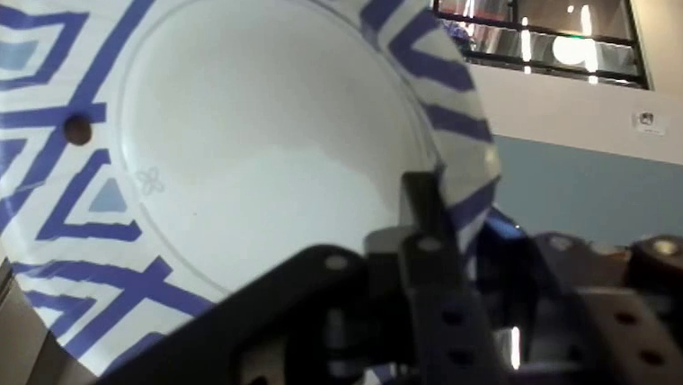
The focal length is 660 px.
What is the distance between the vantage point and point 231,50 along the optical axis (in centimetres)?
18.8

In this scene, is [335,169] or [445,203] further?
[335,169]

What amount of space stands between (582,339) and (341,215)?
0.112 metres

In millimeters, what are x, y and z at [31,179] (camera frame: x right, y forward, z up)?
(-96, 201, 4)

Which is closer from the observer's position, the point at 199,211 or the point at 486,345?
the point at 486,345

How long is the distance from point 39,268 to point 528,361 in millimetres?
157

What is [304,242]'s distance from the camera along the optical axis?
21.0 centimetres

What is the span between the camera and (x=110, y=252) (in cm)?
21.2

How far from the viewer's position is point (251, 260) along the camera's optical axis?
0.708ft

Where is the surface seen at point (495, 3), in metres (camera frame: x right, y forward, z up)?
(1.129, 4.822, 1.394)

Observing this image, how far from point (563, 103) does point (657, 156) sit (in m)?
0.507

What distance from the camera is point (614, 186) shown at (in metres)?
3.339

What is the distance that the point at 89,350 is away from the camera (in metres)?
0.208

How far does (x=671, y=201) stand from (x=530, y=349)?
3.609 metres

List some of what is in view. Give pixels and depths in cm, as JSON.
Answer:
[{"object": "bowl", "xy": [277, 115], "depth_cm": 19.6}]

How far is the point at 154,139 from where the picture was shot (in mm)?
208

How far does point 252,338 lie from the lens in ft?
0.330
